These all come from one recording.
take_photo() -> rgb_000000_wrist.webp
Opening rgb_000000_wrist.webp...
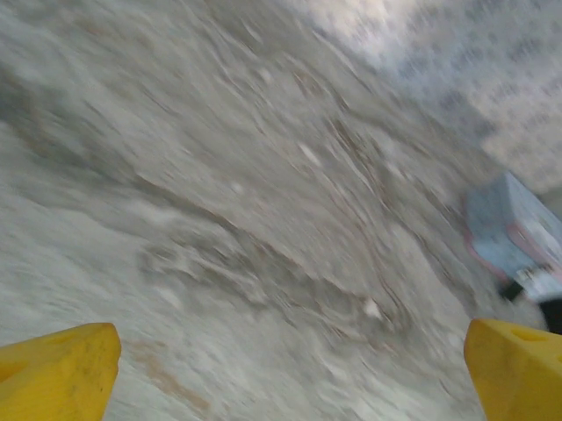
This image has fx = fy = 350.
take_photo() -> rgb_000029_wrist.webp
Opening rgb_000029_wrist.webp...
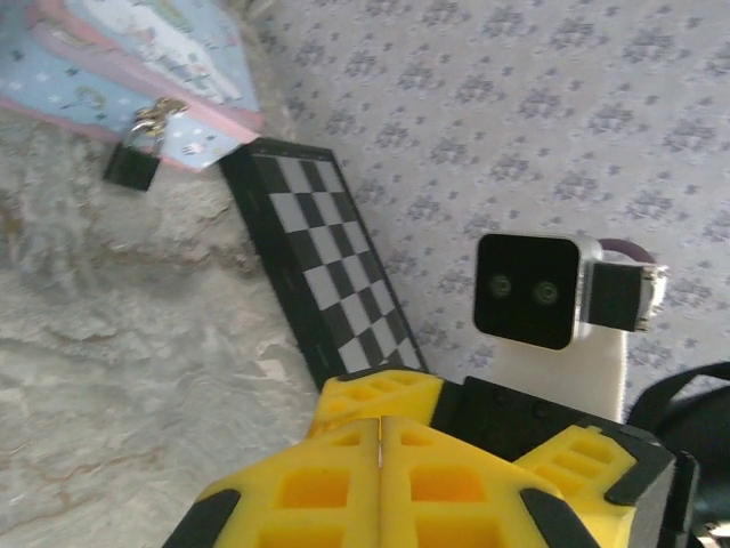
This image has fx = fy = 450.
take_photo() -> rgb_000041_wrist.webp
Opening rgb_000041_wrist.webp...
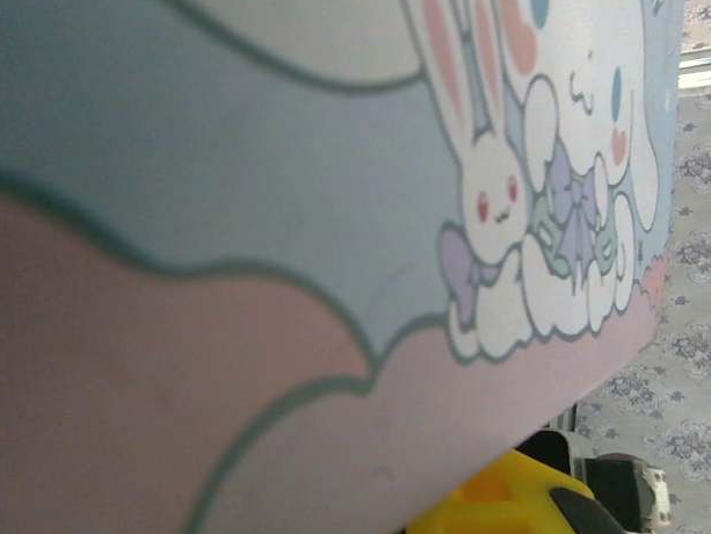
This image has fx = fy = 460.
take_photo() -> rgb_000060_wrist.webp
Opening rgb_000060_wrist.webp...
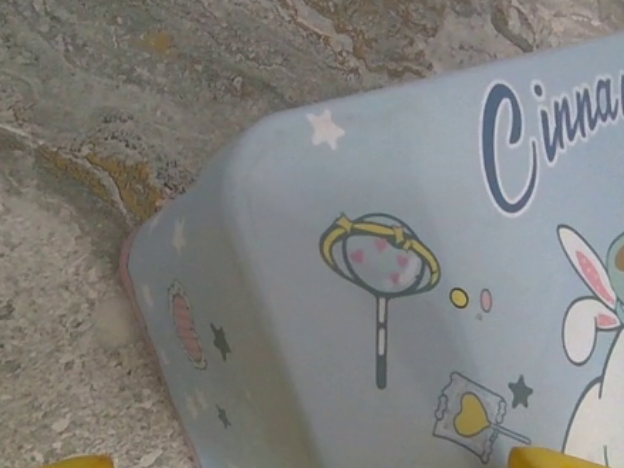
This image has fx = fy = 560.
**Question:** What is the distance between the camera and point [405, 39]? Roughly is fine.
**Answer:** 8 inches

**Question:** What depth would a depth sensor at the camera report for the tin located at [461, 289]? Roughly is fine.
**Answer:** 4 inches

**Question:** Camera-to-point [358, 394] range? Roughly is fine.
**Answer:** 3 inches

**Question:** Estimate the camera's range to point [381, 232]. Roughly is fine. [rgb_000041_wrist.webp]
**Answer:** 2 inches

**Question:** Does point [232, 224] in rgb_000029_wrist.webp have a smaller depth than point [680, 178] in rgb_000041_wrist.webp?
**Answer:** Yes

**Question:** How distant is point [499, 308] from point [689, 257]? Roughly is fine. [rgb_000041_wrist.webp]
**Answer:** 25 inches

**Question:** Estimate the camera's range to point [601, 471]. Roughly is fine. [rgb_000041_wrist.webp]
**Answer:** 6 inches

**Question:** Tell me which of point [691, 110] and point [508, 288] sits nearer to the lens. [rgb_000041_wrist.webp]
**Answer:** Point [508, 288]

